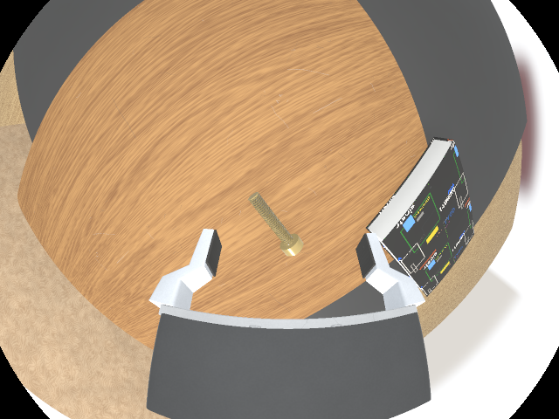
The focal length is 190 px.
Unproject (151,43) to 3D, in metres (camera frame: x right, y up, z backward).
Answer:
(-0.105, 0.136, -0.091)

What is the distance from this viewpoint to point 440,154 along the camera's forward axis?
15.0 cm

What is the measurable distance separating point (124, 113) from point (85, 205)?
0.102m

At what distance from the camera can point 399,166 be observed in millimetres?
170

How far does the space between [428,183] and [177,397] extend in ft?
0.763

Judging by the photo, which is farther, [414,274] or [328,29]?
[414,274]

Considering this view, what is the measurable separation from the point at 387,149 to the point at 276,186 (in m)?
0.114

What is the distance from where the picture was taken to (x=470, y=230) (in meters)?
0.204

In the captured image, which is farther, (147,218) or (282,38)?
(147,218)

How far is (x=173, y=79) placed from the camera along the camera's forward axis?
109 millimetres

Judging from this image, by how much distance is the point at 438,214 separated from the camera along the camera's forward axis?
16.7 cm

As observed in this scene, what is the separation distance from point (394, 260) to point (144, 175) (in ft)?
0.966

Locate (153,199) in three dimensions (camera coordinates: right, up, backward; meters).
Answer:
(-0.107, 0.009, -0.140)

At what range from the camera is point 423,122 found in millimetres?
157

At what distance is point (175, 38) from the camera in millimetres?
95

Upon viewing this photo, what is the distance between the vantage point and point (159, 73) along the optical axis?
0.104 meters

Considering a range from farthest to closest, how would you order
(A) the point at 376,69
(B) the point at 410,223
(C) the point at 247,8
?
(B) the point at 410,223
(A) the point at 376,69
(C) the point at 247,8

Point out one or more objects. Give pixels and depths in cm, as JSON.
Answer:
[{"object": "book", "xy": [428, 216], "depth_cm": 16.4}, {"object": "bolt", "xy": [288, 241], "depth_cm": 16.1}]
